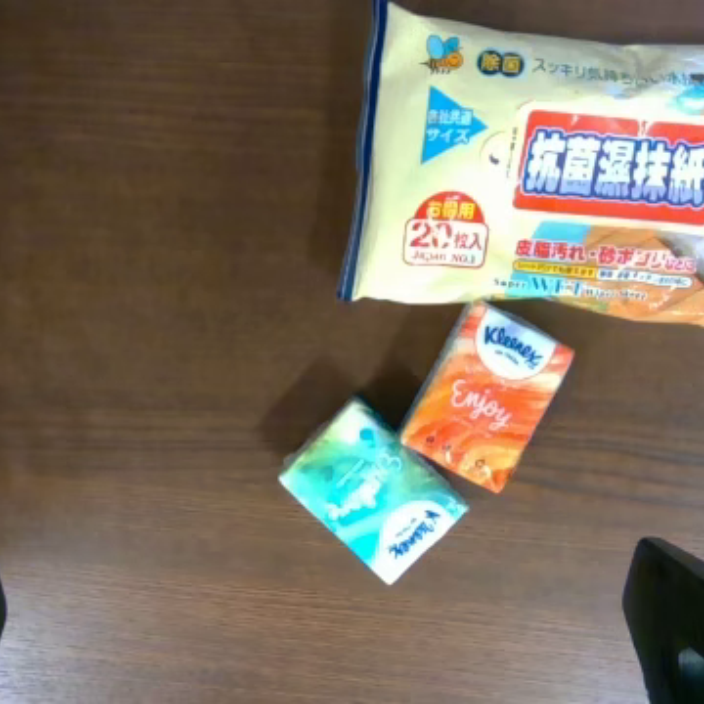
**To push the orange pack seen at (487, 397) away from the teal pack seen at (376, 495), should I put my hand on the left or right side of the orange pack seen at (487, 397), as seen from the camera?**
left

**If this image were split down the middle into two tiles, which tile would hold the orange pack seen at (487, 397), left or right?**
right

